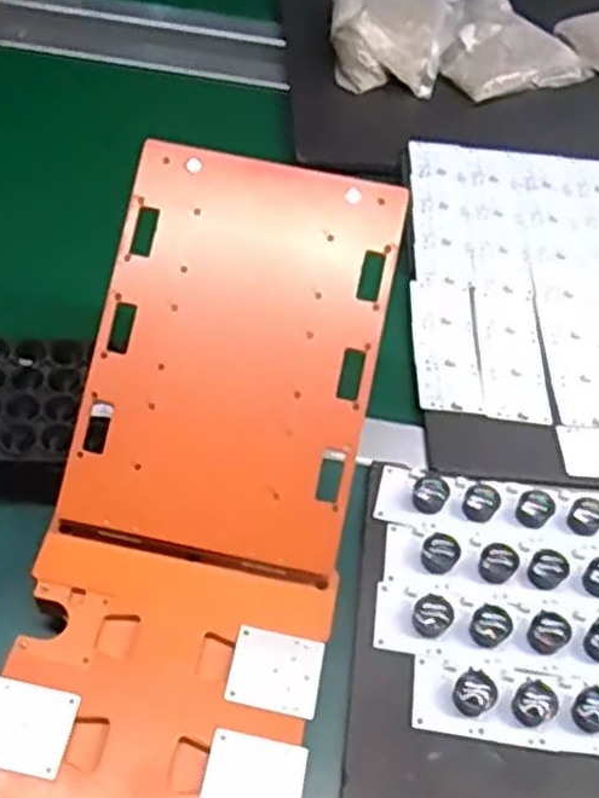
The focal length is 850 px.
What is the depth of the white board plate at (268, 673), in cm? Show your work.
Opposite edges: (230, 664), (319, 684)
Physical span ≈ 4.9 cm
Span in pixels = √((319 − 230)² + (684 − 664)²) = 91 px
Depth = focal length × physical span ÷ span in pixels = 850 × 4.9 ÷ 91 = 45.8 cm
